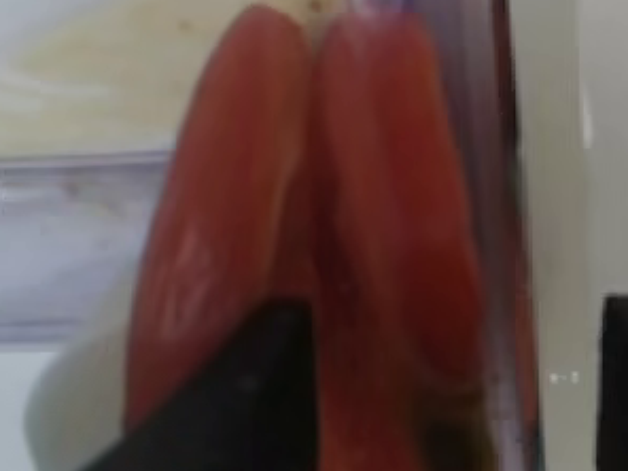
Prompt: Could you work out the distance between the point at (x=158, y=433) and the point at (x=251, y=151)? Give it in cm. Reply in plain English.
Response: Straight line: 3 cm.

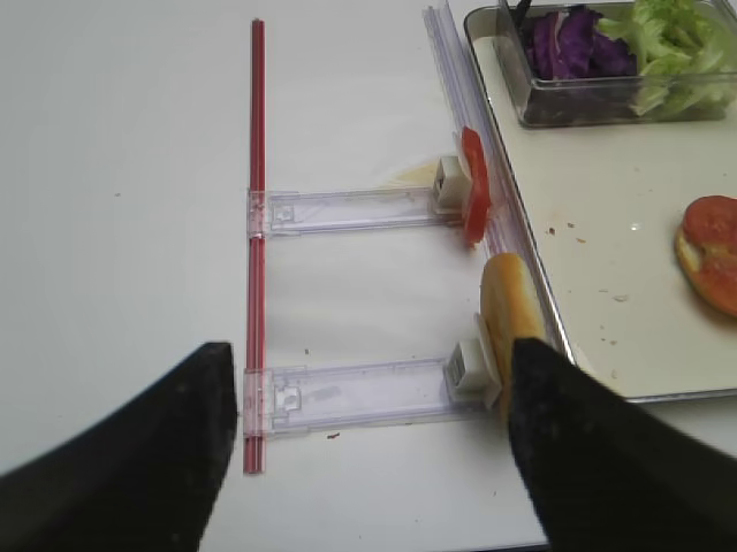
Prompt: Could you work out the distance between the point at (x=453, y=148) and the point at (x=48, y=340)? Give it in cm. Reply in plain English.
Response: Straight line: 31 cm.

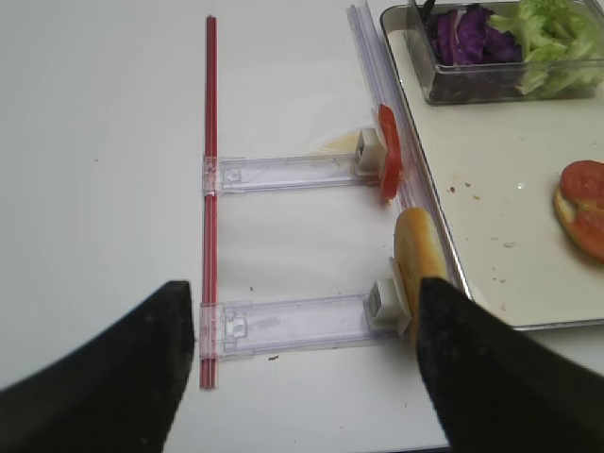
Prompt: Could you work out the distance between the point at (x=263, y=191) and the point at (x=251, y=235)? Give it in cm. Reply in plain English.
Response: Straight line: 4 cm.

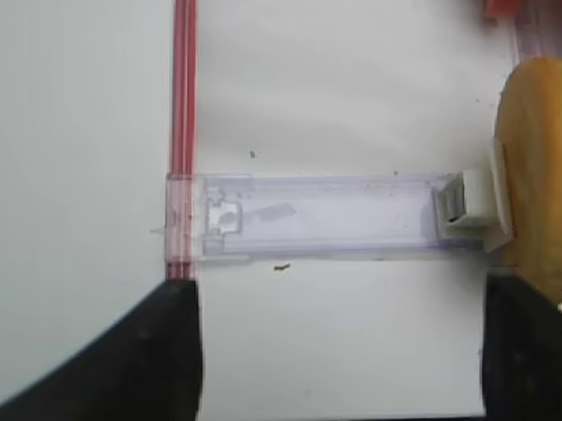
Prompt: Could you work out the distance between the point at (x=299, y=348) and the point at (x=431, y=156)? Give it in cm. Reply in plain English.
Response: Straight line: 11 cm.

